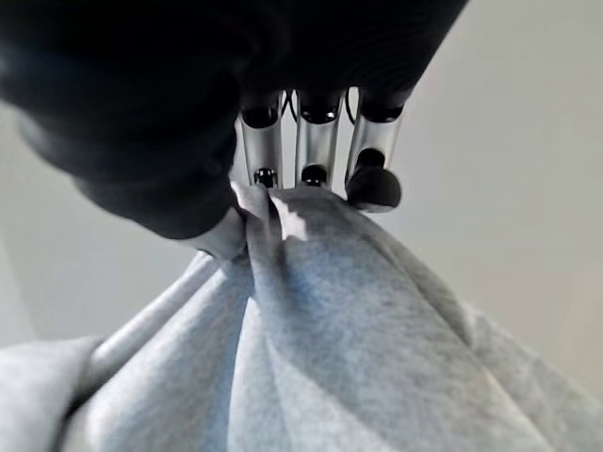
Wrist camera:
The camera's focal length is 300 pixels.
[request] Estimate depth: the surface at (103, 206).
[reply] 66 millimeters
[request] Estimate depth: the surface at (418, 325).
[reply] 73 millimeters
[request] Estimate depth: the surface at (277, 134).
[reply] 135 millimeters
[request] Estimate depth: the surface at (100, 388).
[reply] 72 millimeters
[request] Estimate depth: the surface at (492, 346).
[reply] 74 millimeters
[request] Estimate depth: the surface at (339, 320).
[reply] 77 millimeters
